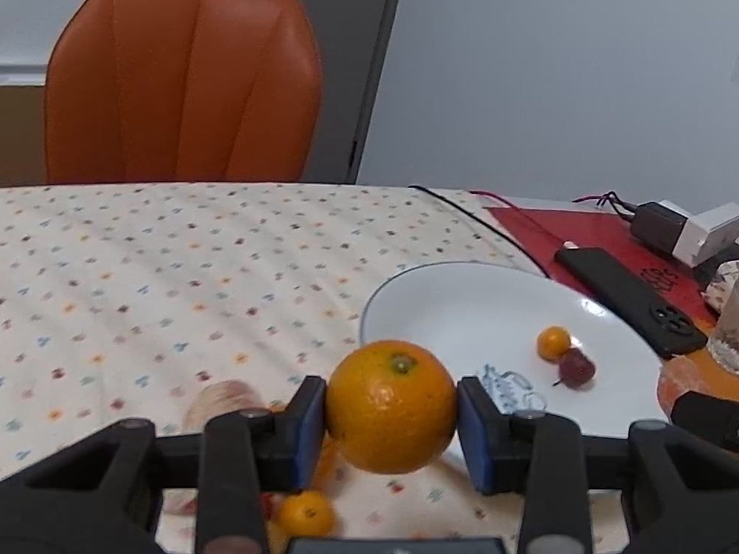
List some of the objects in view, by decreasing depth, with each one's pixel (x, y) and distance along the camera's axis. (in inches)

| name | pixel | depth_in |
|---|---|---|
| black remote control | [670, 331] | 17.7 |
| white plate | [483, 321] | 15.4 |
| yellow fruit | [552, 343] | 14.6 |
| red grape | [575, 370] | 13.8 |

